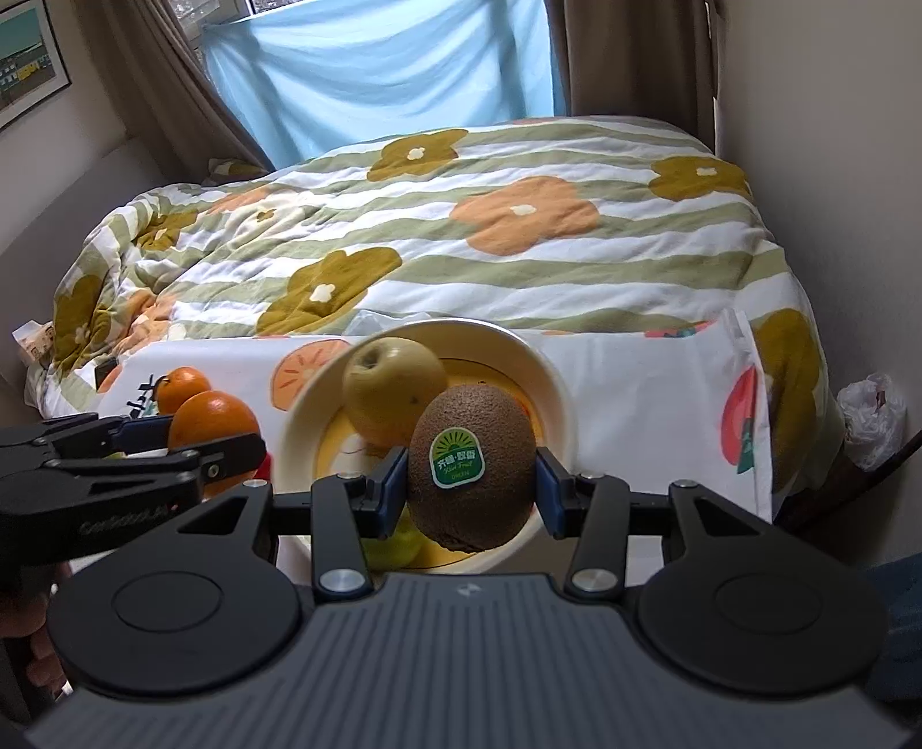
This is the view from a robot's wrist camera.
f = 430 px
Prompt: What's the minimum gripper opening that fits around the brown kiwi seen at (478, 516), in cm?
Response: about 3.8 centimeters

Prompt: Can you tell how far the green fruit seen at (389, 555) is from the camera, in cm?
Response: about 19.7 centimeters

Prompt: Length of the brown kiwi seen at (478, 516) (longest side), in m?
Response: about 0.053 meters

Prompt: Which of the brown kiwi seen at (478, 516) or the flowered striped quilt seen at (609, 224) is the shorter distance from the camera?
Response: the brown kiwi

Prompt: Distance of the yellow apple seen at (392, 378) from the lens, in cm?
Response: about 25.9 centimeters

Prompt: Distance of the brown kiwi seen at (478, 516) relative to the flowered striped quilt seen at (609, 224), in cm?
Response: about 72.2 centimeters

